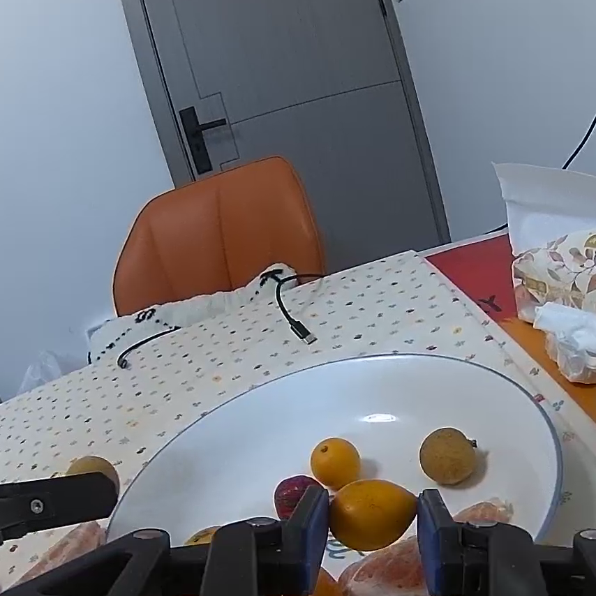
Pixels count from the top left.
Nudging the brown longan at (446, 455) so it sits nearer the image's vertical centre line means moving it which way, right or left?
left

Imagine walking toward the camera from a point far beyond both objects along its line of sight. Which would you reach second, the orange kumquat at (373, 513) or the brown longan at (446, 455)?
the orange kumquat

